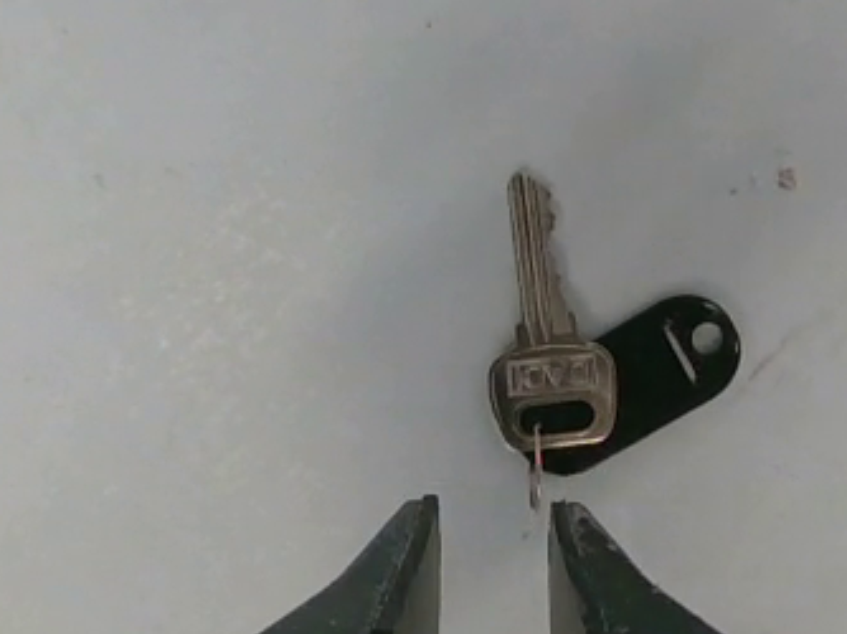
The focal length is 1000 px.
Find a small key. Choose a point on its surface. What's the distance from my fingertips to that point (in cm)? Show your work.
Where the fingertips would meet: at (492, 521), depth ≈ 14.9 cm
Small key: at (554, 389), depth ≈ 19.1 cm
Forward = object depth − fingertip depth = 19.1 − 14.9 = 4.2 cm
Right of the fingertips ≈ 1.1 cm
Down from the fingertips ≈ -2.1 cm
Total distance = √(forward² + right² + down²) = √(4.2² + 1.1² + (-2.1)²) = 4.8 cm
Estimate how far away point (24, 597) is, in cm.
19.4
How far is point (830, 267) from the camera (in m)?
0.196
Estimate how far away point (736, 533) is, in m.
0.205
